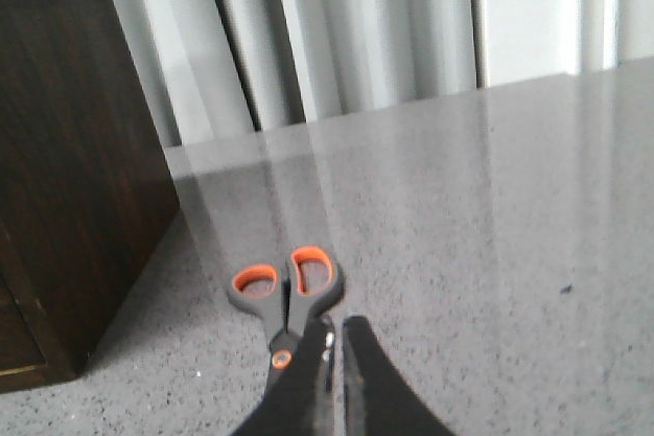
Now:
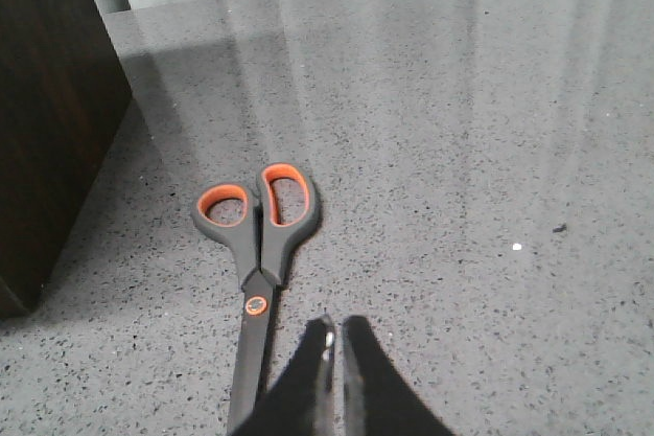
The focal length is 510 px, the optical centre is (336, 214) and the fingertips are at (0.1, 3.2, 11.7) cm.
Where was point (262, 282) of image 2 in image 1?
[288, 341]
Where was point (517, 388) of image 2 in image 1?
[531, 425]
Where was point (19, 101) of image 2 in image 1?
[89, 194]
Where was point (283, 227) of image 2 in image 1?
[308, 296]
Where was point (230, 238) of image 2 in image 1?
[260, 306]
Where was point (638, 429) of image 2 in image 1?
out of view
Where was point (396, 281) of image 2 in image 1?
[413, 338]
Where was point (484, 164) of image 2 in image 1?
[493, 242]
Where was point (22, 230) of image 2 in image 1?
[79, 300]
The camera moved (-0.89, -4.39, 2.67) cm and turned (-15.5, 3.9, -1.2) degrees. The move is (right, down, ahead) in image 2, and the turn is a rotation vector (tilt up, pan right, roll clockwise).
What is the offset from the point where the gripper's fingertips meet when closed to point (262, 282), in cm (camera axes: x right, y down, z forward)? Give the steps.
In image 1: (288, 341)
Lens distortion: small
Without the rotation = (288, 341) rotated by (15.5, -3.9, 1.2) degrees = (253, 200)
Shift in y = 200 − 282 = -82 px
Pixels from centre = 200 − 214 = -14 px
Depth = (focal length × move down − pixels from centre × move ahead) ÷ shift = (510 × (-4.39) − (-14) × 2.67) ÷ (-82) = (-2238.9 − (-37.38)) ÷ (-82) = -2201.52 ÷ (-82) = 26.8 cm
Right of the camera = (x − centre x) × depth ÷ focal length = (262 − 336) × 26.8 ÷ 510 = -3.9 cm
Down from the camera = (y − centre y) × depth ÷ focal length = (282 − 214) × 26.8 ÷ 510 = 3.6 cm
Offset = (right, down, depth) − fingertips = (-3.9, 3.6, 26.8) − (0.1, 3.2, 11.7) = (-4.0, 0.4, 15.1) cm
Is that point where the fingertips would close? no
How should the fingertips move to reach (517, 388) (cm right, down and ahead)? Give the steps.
In image 1: (531, 425)
Lens distortion: small
Without the rotation = (531, 425) rotated by (15.5, -3.9, 1.2) degrees = (477, 277)
Shift in y = 277 − 388 = -111 px
Pixels from centre = 277 − 214 = 63 px
Depth = (focal length × move down − pixels from centre × move ahead) ÷ shift = (510 × (-4.39) − 63 × 2.67) ÷ (-111) = (-2238.9 − 168.21) ÷ (-111) = -2407.11 ÷ (-111) = 21.7 cm
Right of the camera = (x − centre x) × depth ÷ focal length = (517 − 336) × 21.7 ÷ 510 = 7.7 cm
Down from the camera = (y − centre y) × depth ÷ focal length = (388 − 214) × 21.7 ÷ 510 = 7.4 cm
Offset = (right, down, depth) − fingertips = (7.7, 7.4, 21.7) − (0.1, 3.2, 11.7) = (7.6, 4.2, 10.0) cm
Is that point where the fingertips would close? no
